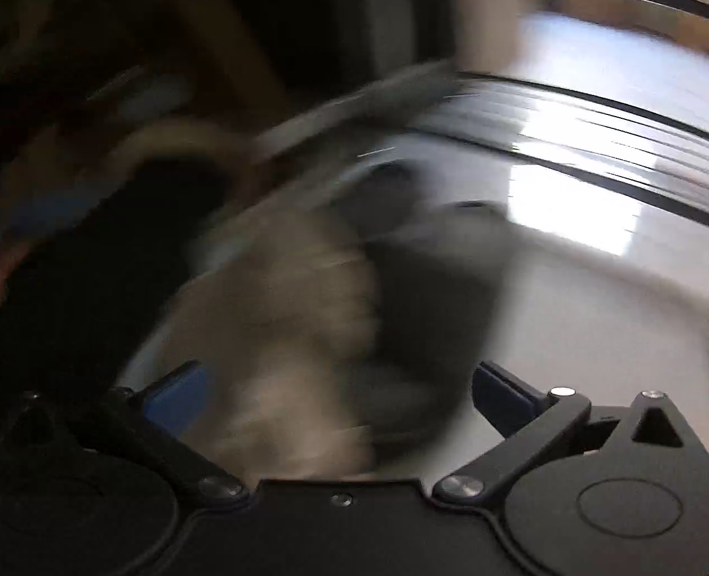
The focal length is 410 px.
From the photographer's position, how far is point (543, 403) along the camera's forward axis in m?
0.09

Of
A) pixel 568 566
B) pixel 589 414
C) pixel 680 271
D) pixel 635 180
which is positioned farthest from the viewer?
pixel 635 180

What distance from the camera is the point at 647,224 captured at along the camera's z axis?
0.38 meters

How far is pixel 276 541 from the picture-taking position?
0.05 metres

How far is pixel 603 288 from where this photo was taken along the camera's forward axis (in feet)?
1.06

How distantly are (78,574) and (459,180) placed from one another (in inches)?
19.41

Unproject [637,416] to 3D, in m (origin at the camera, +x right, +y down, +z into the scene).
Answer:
(0.061, 0.029, 0.071)

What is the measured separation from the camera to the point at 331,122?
0.54m

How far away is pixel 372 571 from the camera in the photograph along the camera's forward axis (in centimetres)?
4.2

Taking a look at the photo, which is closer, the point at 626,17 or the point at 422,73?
the point at 422,73

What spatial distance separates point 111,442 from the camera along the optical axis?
0.233ft

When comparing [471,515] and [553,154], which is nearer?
[471,515]

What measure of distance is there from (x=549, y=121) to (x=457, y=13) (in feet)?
0.89

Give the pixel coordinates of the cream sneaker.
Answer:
[294, 327]

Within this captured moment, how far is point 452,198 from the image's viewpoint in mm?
444

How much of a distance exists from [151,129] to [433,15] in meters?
0.53

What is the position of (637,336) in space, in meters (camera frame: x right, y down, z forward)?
(0.233, 0.043, 0.282)

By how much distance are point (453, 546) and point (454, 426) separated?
0.729 ft
